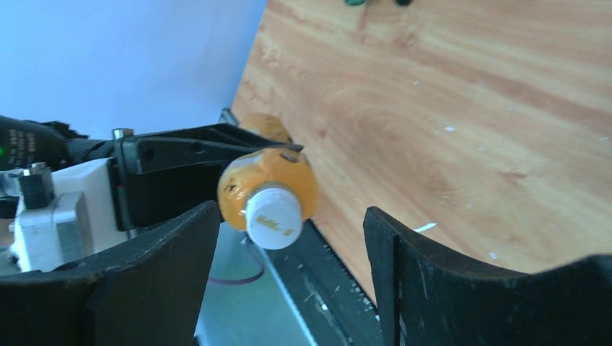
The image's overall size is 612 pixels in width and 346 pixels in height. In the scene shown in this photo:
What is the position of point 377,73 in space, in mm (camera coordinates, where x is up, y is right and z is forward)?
(124, 95, 392)

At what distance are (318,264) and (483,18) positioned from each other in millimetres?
352

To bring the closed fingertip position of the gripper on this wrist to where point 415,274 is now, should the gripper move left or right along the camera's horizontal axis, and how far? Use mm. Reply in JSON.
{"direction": "right", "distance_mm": 35}

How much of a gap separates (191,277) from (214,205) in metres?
0.037

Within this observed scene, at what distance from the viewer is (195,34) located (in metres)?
0.650

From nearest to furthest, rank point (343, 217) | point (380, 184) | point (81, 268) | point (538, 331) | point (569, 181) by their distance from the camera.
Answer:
point (538, 331)
point (81, 268)
point (569, 181)
point (380, 184)
point (343, 217)

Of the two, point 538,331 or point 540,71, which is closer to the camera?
point 538,331

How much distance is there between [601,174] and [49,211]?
0.341m

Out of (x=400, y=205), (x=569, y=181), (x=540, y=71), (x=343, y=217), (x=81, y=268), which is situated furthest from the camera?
(x=343, y=217)

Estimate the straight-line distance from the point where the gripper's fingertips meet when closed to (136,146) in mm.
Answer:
104

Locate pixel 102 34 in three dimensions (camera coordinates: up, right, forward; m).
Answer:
(0.258, -0.378, 0.580)

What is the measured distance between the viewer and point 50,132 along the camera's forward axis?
0.220 metres

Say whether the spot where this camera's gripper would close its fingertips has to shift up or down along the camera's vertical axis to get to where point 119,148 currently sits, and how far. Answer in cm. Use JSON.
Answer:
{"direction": "up", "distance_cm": 3.2}

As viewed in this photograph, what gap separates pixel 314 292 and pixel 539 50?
0.378 m

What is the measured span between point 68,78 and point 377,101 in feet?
1.934

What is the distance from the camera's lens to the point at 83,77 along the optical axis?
0.600 metres

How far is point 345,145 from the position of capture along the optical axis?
426 millimetres

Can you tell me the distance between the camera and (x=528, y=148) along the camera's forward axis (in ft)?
0.836

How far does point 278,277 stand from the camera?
0.519 metres

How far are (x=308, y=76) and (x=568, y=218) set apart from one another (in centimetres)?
38.9

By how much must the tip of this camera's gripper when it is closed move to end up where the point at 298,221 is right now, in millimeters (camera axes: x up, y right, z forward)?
(-9, 4, 14)

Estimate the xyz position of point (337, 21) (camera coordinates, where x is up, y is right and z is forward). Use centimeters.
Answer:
(22.6, 5.2, 46.4)

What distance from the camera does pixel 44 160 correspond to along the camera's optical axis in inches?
8.28

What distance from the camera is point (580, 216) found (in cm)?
22.5

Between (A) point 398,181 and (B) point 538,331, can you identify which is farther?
(A) point 398,181

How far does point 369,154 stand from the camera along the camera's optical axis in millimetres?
392

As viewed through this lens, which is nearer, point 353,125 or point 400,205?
point 400,205
